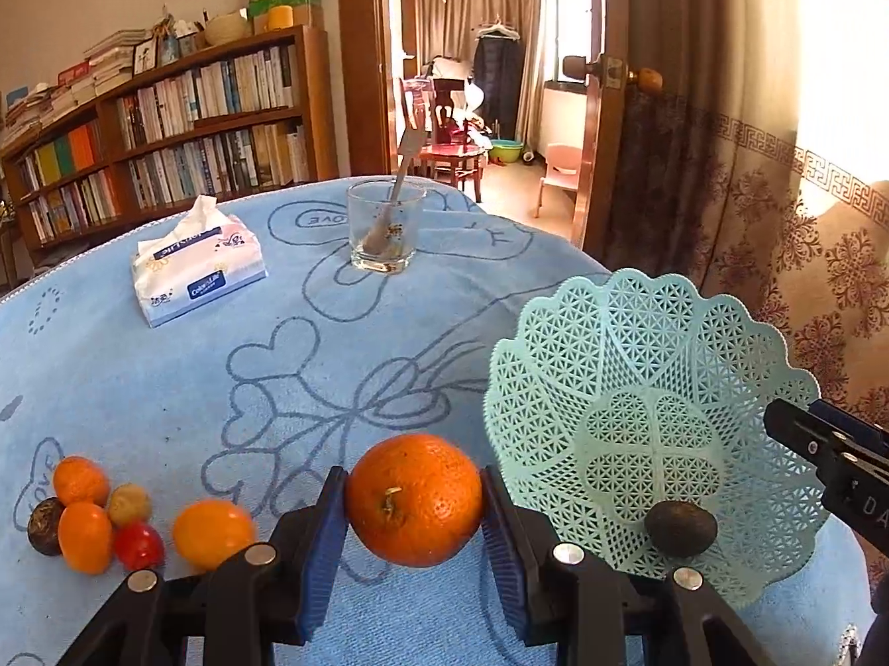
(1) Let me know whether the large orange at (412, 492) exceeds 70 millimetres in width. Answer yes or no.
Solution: no
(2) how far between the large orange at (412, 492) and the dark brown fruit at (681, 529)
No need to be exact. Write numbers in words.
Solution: one hundred forty-seven millimetres
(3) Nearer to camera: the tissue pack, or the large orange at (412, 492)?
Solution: the large orange
